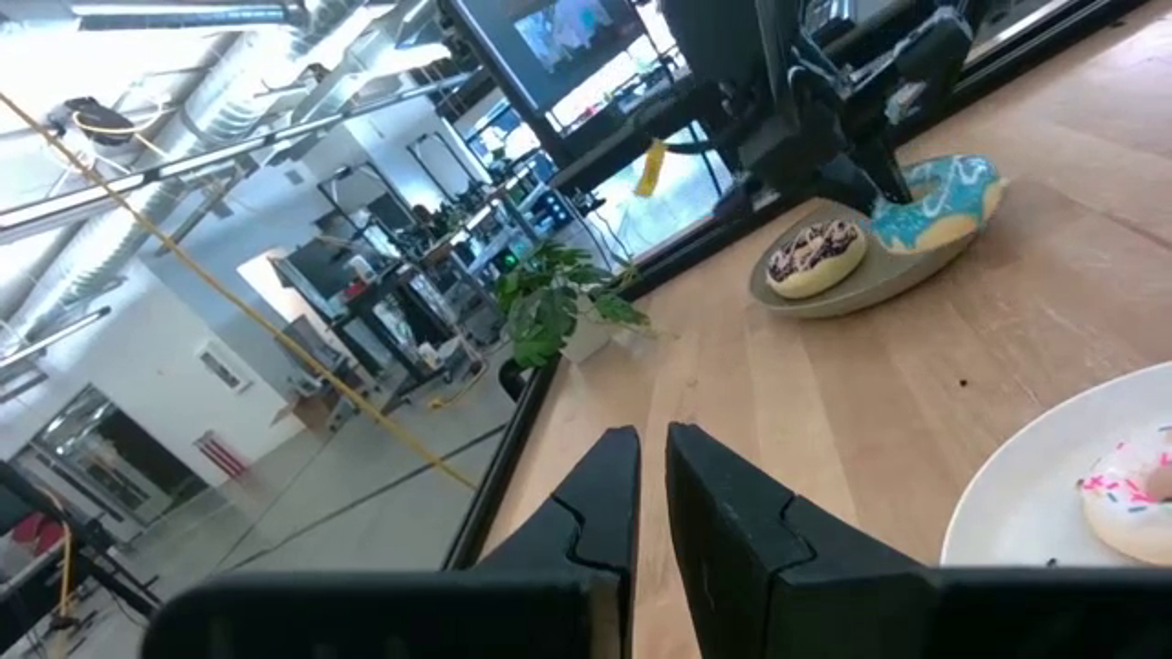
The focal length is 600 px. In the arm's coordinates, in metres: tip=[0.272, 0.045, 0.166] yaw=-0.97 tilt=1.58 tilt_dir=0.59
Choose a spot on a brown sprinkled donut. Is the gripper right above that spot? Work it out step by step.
Brown sprinkled donut: at (812, 255)
Going straight down, the gripper lands: below the picture
Offset right in the picture ~ 0.109 m
Offset up in the picture ~ 0.361 m
Picture right, in the arm's axes = (cos(yaw), sin(yaw)) = (cos(-0.97), sin(-0.97)) = (0.565, -0.825)
Picture up, in the arm's axes = (-sin(yaw), cos(yaw)) = (0.825, 0.565)
Move = offset right * picture right + offset up * picture up = 0.109 * (0.565, -0.825) + 0.361 * (0.825, 0.565) = (0.359, 0.114) m
New position = tip + move = (0.272, 0.045) + (0.359, 0.114) = (0.631, 0.159) m
Distance to move = sqrt(0.359**2 + 0.114**2) = 0.377 m
Lined up (within 0.02 m)? 0.377 >= 0.02, so no
